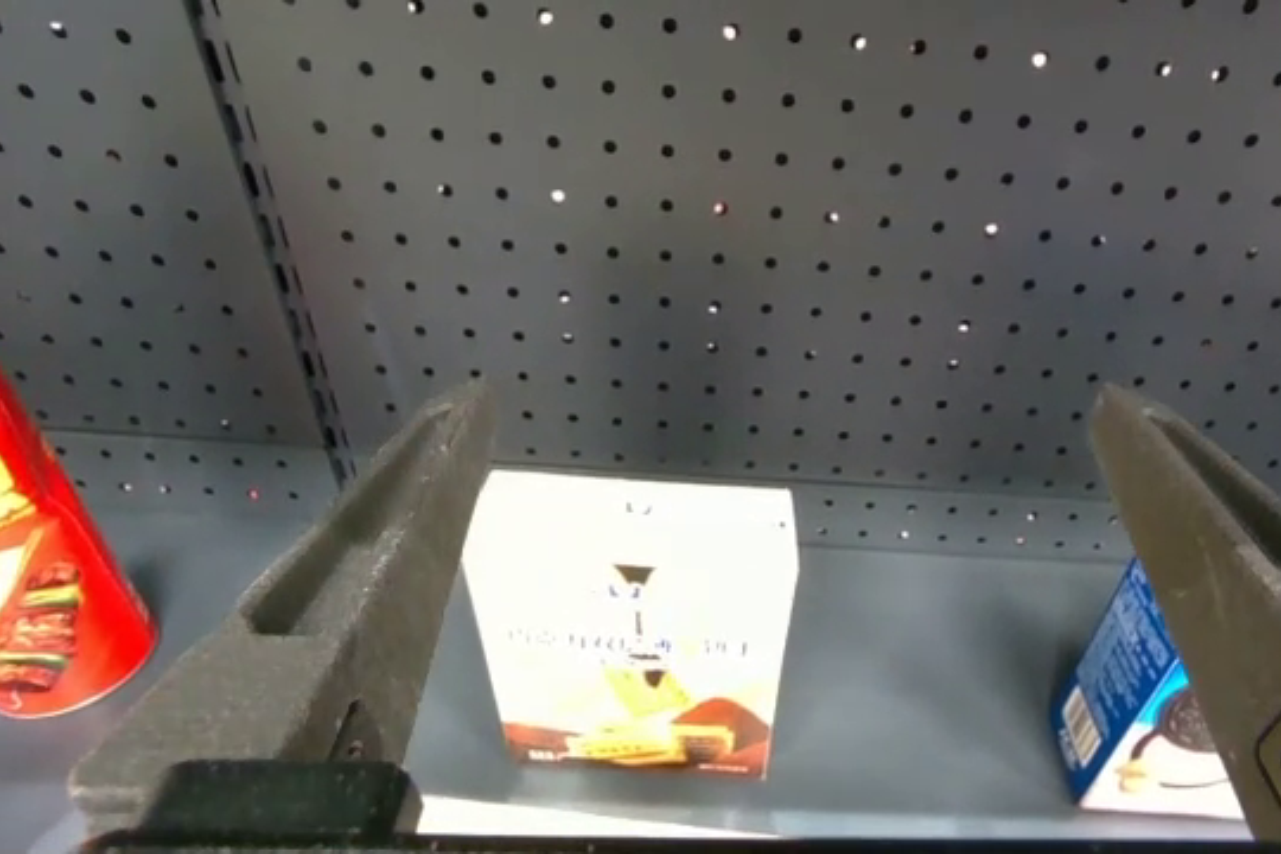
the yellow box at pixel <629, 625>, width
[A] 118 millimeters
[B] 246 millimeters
[A]

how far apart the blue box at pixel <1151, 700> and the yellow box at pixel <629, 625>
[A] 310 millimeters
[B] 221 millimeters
[B]

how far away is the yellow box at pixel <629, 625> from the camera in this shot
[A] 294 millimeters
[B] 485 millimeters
[A]

